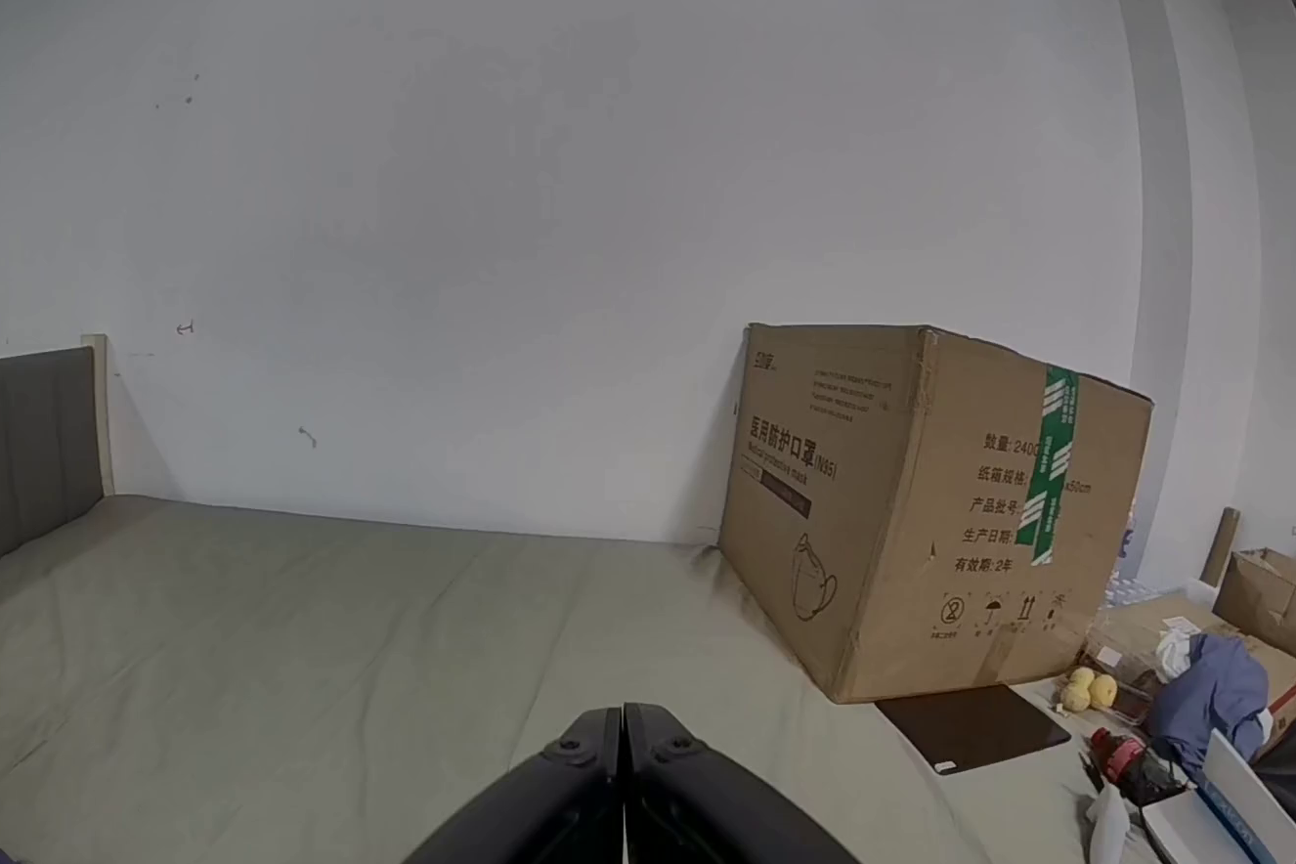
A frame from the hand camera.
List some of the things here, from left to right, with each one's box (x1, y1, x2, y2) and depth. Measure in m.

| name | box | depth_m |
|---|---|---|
| large cardboard box | [719, 324, 1151, 702] | 0.605 |
| dark brown flat board | [878, 685, 1071, 775] | 0.596 |

